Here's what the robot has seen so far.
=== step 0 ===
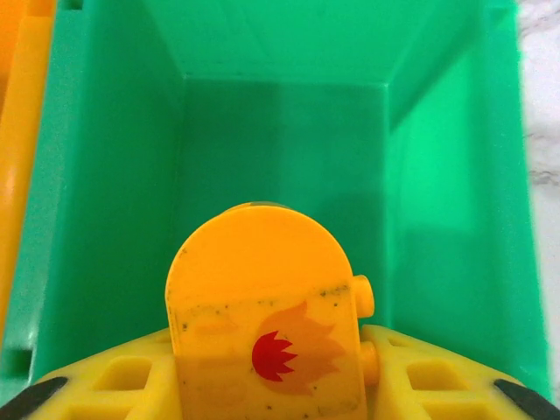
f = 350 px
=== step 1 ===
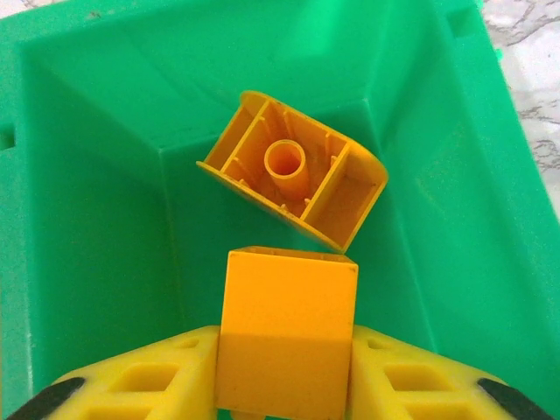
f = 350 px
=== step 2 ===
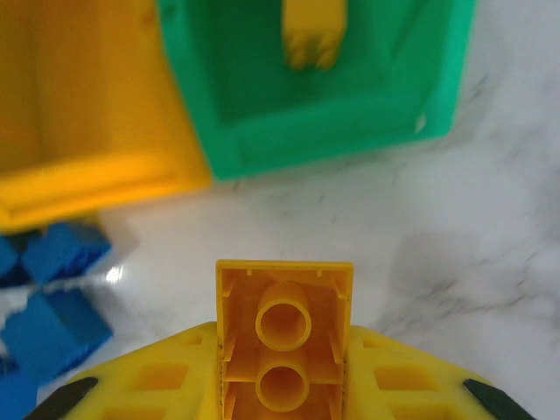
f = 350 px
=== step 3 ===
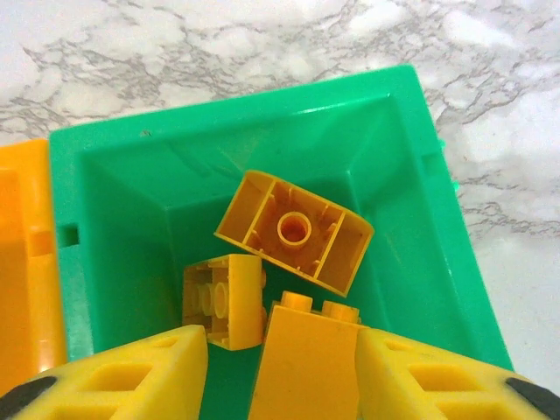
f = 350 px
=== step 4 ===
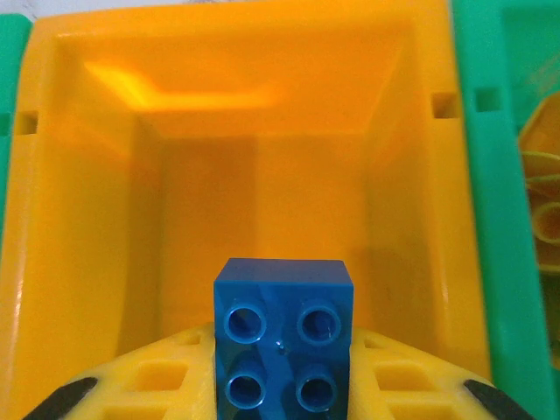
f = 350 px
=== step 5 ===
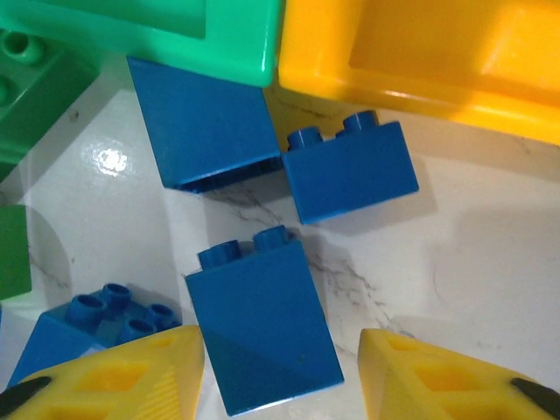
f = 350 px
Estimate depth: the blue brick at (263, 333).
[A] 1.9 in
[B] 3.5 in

B

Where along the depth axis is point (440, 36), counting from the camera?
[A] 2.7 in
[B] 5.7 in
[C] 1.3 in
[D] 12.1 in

A

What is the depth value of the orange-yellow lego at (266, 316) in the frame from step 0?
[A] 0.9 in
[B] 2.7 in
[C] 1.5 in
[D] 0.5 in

B

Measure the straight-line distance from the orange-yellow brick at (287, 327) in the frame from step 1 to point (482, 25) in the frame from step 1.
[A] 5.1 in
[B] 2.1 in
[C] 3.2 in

C

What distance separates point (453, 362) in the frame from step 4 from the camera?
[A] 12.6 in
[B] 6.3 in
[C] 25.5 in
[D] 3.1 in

D

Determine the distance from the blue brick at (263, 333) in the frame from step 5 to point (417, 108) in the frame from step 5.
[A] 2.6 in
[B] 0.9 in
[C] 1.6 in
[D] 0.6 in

A

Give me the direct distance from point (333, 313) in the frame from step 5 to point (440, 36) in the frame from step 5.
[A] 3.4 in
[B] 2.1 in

A

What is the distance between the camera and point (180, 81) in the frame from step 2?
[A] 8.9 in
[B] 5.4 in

B

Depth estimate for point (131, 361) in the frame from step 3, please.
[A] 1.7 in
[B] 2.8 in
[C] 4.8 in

B

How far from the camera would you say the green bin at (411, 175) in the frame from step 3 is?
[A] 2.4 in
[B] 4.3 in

B

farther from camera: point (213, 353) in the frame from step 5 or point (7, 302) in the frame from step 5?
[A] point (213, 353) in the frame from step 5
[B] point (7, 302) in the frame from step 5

B

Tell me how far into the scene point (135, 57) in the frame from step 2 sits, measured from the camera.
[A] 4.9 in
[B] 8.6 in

B

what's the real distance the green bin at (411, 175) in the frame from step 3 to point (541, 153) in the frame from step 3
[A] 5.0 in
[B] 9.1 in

A

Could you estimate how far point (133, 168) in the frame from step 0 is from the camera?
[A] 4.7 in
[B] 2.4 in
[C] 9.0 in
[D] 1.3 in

A

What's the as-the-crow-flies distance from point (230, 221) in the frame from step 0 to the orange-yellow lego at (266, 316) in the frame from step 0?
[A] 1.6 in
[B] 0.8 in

B

